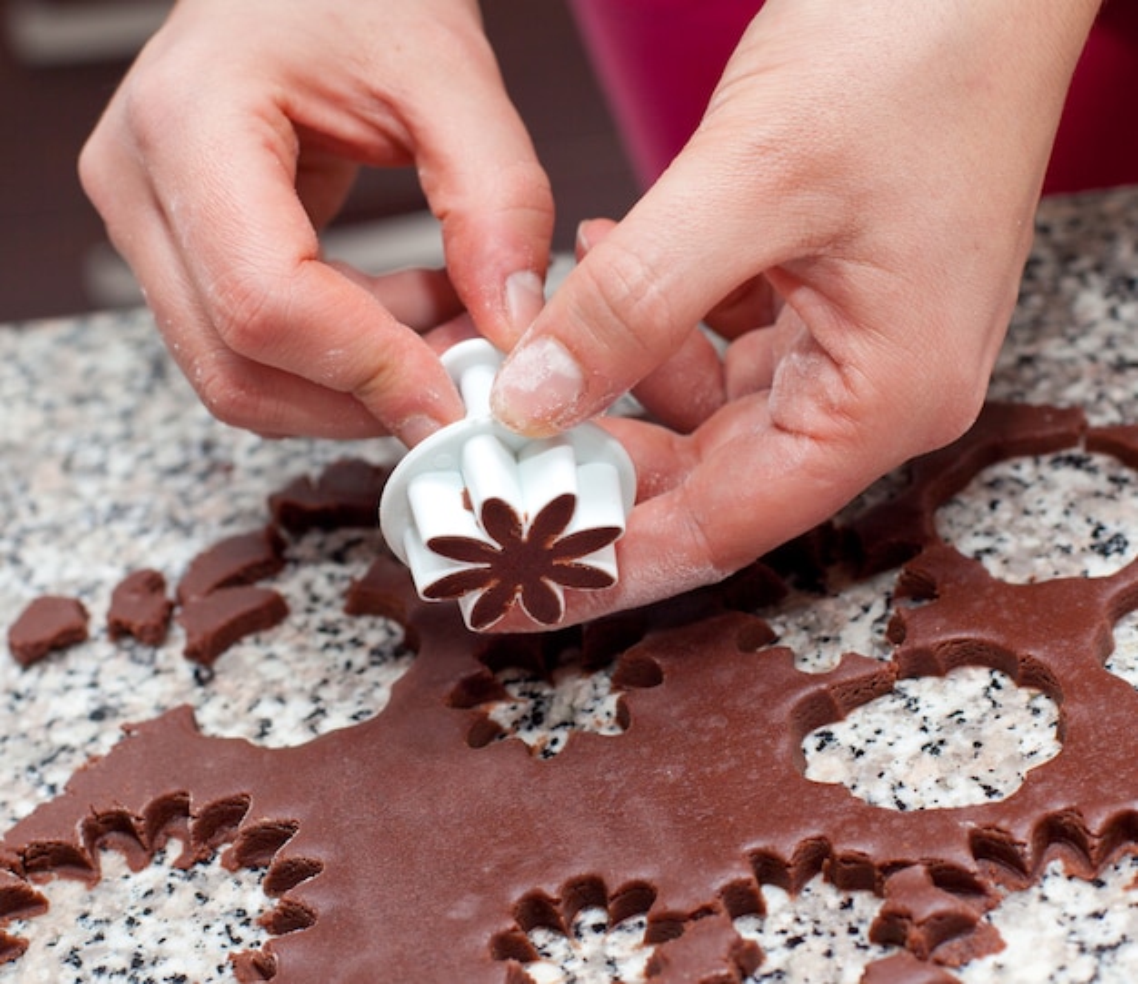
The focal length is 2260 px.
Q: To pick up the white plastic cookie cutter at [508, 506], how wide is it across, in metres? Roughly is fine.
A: Just about 0.04 m.
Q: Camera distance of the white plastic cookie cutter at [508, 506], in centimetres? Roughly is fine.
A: It's about 37 cm away.
